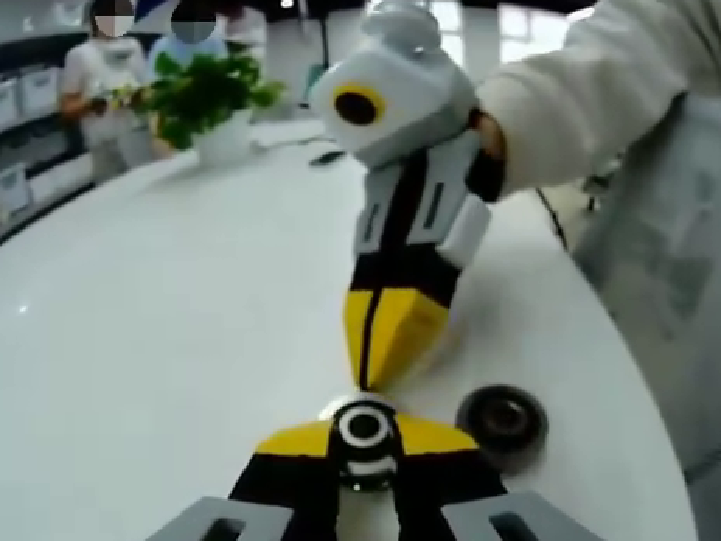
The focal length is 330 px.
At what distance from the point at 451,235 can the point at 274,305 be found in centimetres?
14.2

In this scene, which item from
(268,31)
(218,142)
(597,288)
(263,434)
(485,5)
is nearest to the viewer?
(263,434)

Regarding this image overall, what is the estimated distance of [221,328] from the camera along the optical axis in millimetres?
208

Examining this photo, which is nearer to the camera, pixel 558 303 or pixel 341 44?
pixel 558 303

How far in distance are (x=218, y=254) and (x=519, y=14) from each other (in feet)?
18.542

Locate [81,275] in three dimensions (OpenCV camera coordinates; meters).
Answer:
(-0.330, 0.007, 0.288)

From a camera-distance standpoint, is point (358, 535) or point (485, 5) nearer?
point (358, 535)

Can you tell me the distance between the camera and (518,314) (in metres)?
0.204

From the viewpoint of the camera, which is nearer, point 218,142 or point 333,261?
point 333,261

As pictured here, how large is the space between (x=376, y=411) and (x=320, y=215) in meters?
0.280

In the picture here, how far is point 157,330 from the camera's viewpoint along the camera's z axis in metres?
0.207

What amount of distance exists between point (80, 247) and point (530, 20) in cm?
577.5

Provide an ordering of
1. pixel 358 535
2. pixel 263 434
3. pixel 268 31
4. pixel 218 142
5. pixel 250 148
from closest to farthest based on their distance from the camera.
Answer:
pixel 358 535, pixel 263 434, pixel 218 142, pixel 250 148, pixel 268 31

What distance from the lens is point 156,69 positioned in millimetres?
550

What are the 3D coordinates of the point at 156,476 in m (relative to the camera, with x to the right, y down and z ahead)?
(-0.096, 0.097, 0.111)

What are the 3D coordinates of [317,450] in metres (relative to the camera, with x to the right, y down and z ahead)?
(-0.012, 0.053, 0.086)

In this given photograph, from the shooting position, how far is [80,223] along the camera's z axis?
48.4cm

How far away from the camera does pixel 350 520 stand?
102 millimetres

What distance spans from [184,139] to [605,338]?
807 millimetres

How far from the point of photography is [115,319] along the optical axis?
21.8cm

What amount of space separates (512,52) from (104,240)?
214.14 inches

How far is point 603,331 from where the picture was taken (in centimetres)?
17.8

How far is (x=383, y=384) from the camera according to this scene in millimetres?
146
